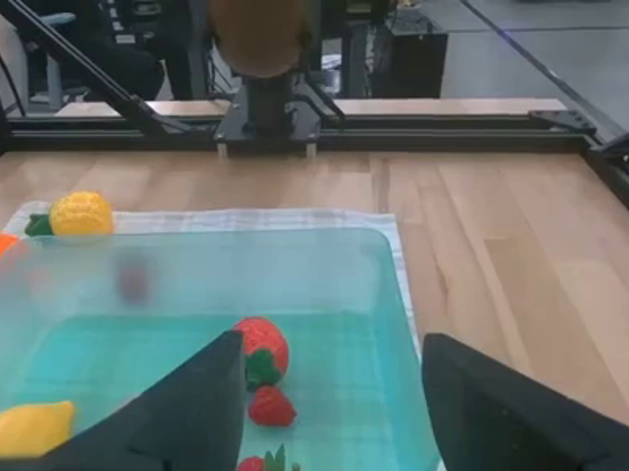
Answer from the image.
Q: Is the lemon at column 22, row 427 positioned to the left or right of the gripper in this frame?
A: left
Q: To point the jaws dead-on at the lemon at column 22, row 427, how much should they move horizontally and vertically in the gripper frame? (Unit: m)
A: 0.140 metres left, 0.103 metres down
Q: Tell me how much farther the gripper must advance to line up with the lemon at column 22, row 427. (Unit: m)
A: approximately 0.120 metres
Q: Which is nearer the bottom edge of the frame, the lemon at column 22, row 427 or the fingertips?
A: the lemon at column 22, row 427
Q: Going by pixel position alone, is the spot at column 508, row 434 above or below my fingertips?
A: below
